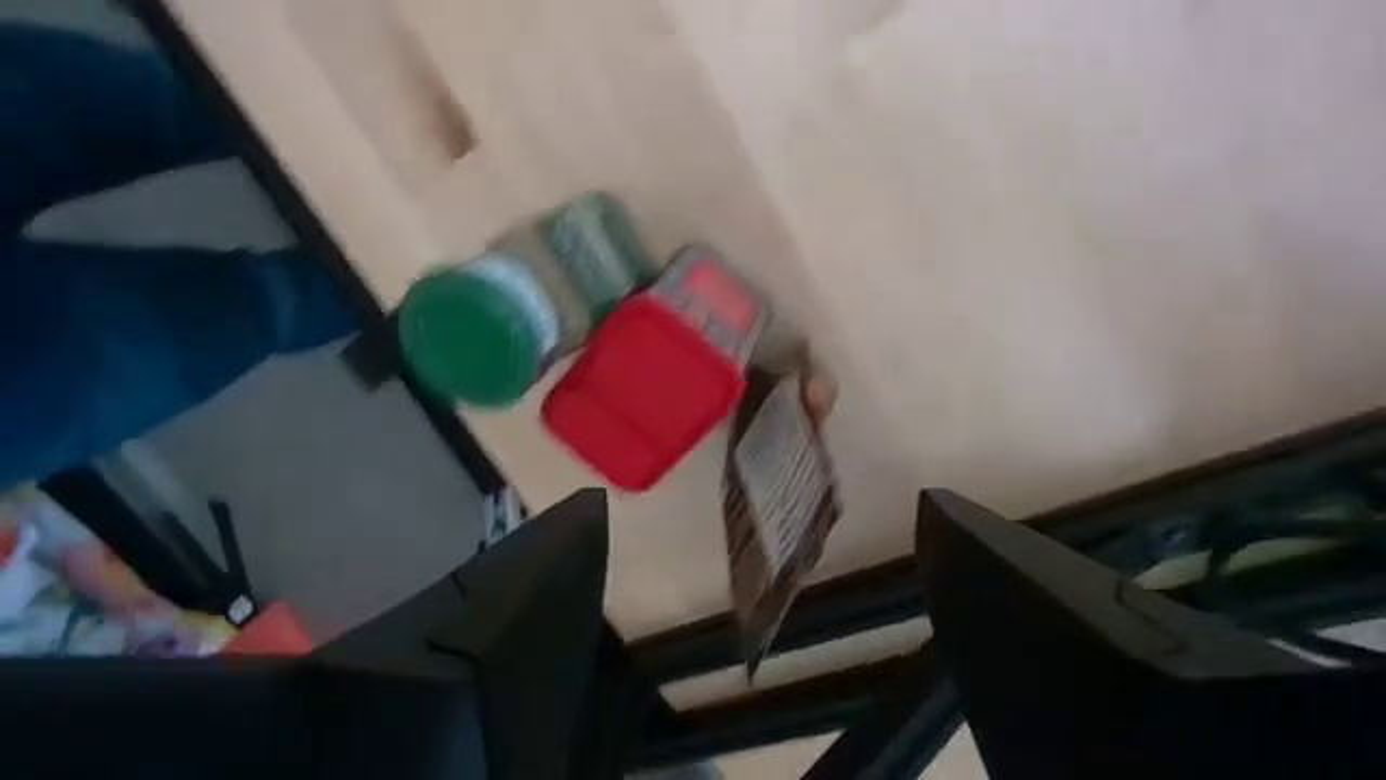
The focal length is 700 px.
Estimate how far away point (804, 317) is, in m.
0.285
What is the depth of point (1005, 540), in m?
0.084
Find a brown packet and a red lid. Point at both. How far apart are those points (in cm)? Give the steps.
Brown packet: pixel (782, 508), depth ≈ 22.2 cm
Red lid: pixel (652, 386), depth ≈ 22.3 cm
Offset in the image plane ≈ 5.6 cm
Depth offset = 22.3 − 22.2 = 0.1 cm
Straight-line distance = √(offset in the image plane² + depth offset²) = √(5.6² + 0.1²) = 5.6 cm
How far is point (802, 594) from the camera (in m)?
0.339
